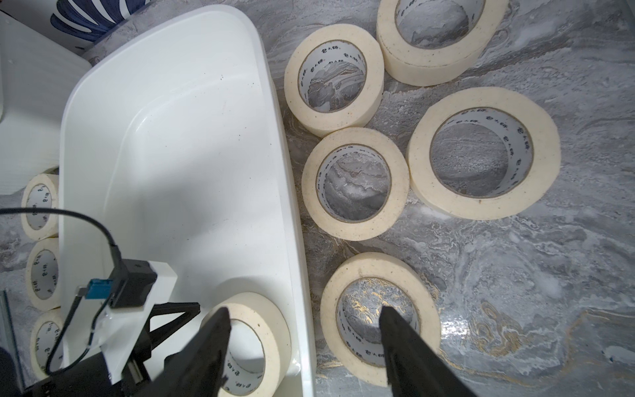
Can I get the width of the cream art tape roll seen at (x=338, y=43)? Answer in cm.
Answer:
11.5
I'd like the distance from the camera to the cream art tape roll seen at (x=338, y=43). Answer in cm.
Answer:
26.1
